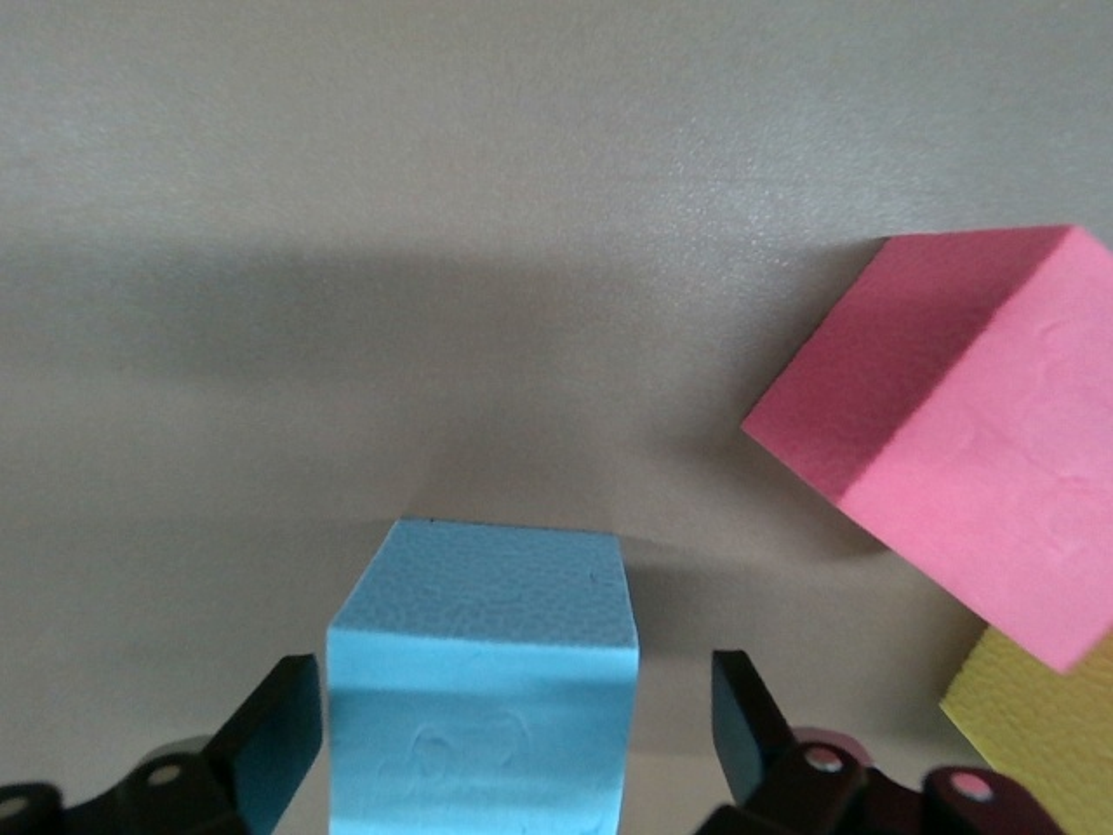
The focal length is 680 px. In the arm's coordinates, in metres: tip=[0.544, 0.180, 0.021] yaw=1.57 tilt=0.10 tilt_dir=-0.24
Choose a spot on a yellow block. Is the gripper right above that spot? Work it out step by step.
Yellow block: pixel (1037, 722)
Going straight down, the gripper lands at: (516, 665)
Error right in the image ≈ 0.130 m
Error up in the image ≈ -0.017 m
Image right, in the arm's axes = (cos(yaw), sin(yaw)) = (cos(1.57), sin(1.57)) = (0.001, 1.000)
Image up, in the arm's axes = (-sin(yaw), cos(yaw)) = (-1.000, 0.001)
Move = error right × image right + error up × image up = 0.130 × (0.001, 1.000) + (-0.017) × (-1.000, 0.001) = (0.017, 0.130) m
New position = tip + move = (0.544, 0.180) + (0.017, 0.130) = (0.561, 0.310) m
Distance to move = √(0.017² + 0.130²) = 0.131 m
Lined up (within 0.02 m)? 0.131 ≥ 0.02, so no
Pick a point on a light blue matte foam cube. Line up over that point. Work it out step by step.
Light blue matte foam cube: pixel (484, 639)
Going straight down, the gripper lands at: (516, 665)
Error right in the image ≈ -0.003 m
Error up in the image ≈ 0.025 m
Image right, in the arm's axes = (cos(yaw), sin(yaw)) = (cos(1.57), sin(1.57)) = (0.001, 1.000)
Image up, in the arm's axes = (-sin(yaw), cos(yaw)) = (-1.000, 0.001)
Move = error right × image right + error up × image up = -0.003 × (0.001, 1.000) + 0.025 × (-1.000, 0.001) = (-0.025, -0.003) m
New position = tip + move = (0.544, 0.180) + (-0.025, -0.003) = (0.519, 0.177) m
Distance to move = √((-0.025)² + (-0.003)²) = 0.025 m
Lined up before the move (within 0.02 m)? 0.025 ≥ 0.02, so no
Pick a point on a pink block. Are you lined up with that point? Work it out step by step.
Pink block: pixel (945, 404)
Going straight down, the gripper lands at: (516, 665)
Error right in the image ≈ 0.079 m
Error up in the image ≈ 0.070 m
Image right, in the arm's axes = (cos(yaw), sin(yaw)) = (cos(1.57), sin(1.57)) = (0.001, 1.000)
Image up, in the arm's axes = (-sin(yaw), cos(yaw)) = (-1.000, 0.001)
Move = error right × image right + error up × image up = 0.079 × (0.001, 1.000) + 0.070 × (-1.000, 0.001) = (-0.070, 0.079) m
New position = tip + move = (0.544, 0.180) + (-0.070, 0.079) = (0.474, 0.259) m
Distance to move = √((-0.070)² + 0.079²) = 0.106 m
Lined up (within 0.02 m)? 0.106 ≥ 0.02, so no
